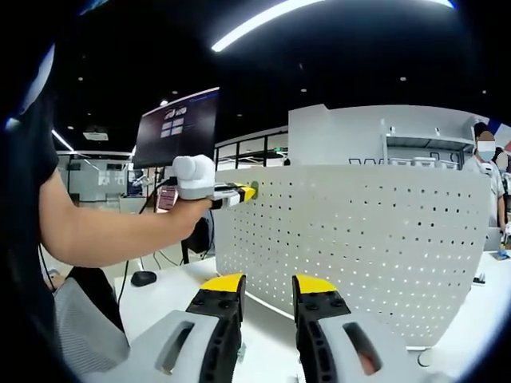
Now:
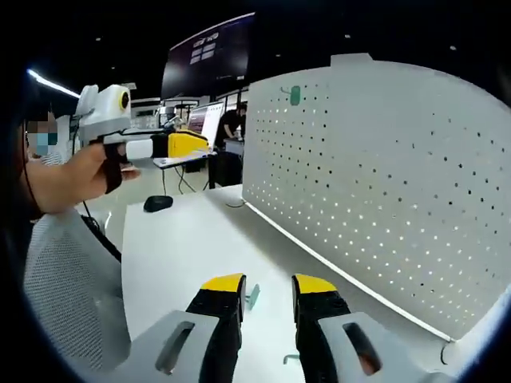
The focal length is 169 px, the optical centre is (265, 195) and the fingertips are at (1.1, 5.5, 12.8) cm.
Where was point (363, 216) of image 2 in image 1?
[331, 266]
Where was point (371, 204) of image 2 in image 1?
[336, 257]
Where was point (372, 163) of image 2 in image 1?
[332, 223]
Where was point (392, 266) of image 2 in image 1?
[365, 298]
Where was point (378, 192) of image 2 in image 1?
[340, 244]
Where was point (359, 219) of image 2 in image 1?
[328, 268]
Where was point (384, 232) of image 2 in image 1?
[351, 274]
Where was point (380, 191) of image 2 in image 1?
[342, 243]
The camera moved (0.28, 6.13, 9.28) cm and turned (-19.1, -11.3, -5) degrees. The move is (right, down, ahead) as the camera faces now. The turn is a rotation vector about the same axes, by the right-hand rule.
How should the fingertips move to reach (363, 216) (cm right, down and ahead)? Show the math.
Same point in image 1: (331, 266)
Lens distortion: too large to triangulate
Depth by eye ≈ 23.4 cm
Right of the camera ≈ 15.5 cm
Down from the camera ≈ 3.3 cm
From the fingertips = (right, down, depth) − fingertips = (15.5, 3.3, 23.4) − (1.1, 5.5, 12.8) = (14.4, -2.2, 10.6) cm
Between the fingers? no
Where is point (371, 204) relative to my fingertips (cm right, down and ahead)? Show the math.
Same point in image 1: (336, 257)
Lens distortion: too large to triangulate
Depth by eye ≈ 22.1 cm
Right of the camera ≈ 16.1 cm
Down from the camera ≈ 1.3 cm
From the fingertips = (right, down, depth) − fingertips = (16.1, 1.3, 22.1) − (1.1, 5.5, 12.8) = (15.0, -4.2, 9.3) cm
Between the fingers? no
